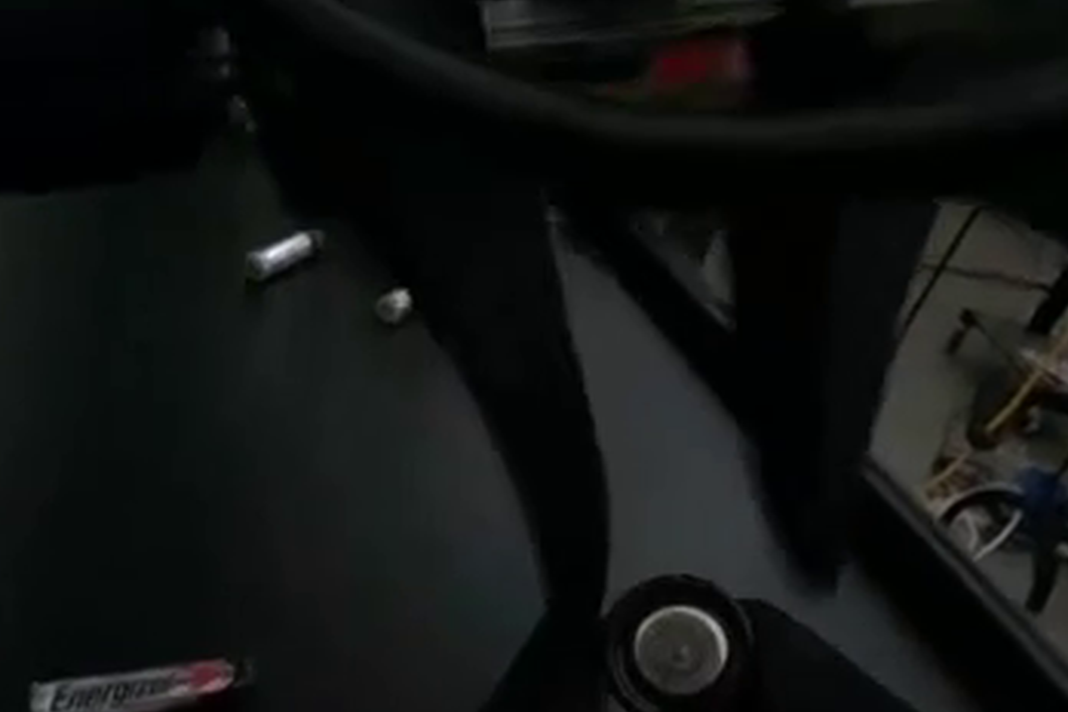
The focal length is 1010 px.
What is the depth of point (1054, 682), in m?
0.313
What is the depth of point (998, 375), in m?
2.977
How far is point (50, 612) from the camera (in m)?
0.222
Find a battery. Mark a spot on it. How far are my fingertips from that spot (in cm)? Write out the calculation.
Where the fingertips would meet: at (646, 639), depth ≈ 10.9 cm
Battery: at (148, 692), depth ≈ 20.7 cm
Forward = object depth - fingertip depth = 20.7 - 10.9 = 9.8 cm
Right of the fingertips ≈ -9.4 cm
Down from the fingertips ≈ 2.8 cm
Distance = √(forward² + right² + down²) = √(9.8² + (-9.4)² + 2.8²) = 13.9 cm
